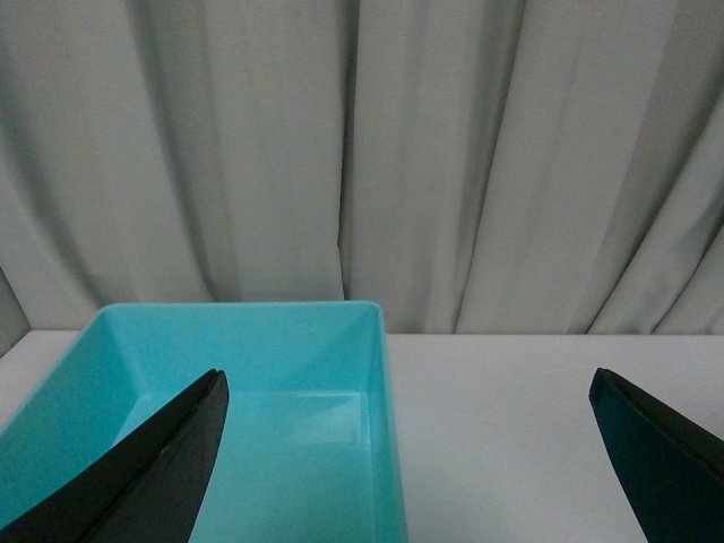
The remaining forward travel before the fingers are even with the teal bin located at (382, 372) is 171 millimetres.
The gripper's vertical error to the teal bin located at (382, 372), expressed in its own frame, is 153 millimetres down.
